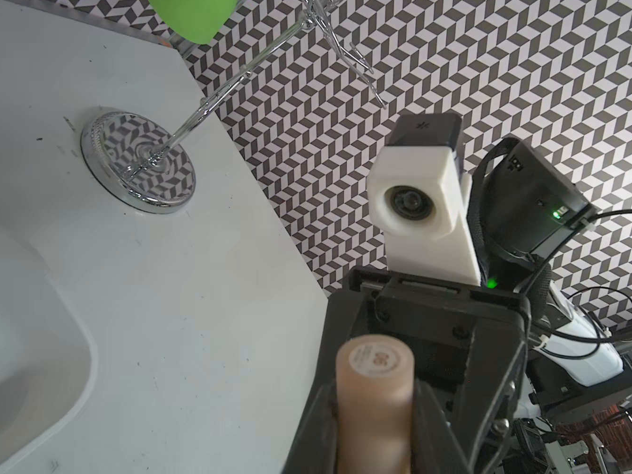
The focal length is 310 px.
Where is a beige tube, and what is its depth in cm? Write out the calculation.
Pixel: (373, 364)
Opposite edges: (337, 404), (411, 404)
Size in the image = 411 - 337 = 74 px
Real size ≈ 1.8 cm
Distance from the camera = focal length × real size / size in the image = 310 × 1.8 / 74 = 7.5 cm
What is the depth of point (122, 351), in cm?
33.9
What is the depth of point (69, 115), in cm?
40.5
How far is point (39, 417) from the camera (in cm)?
26.4
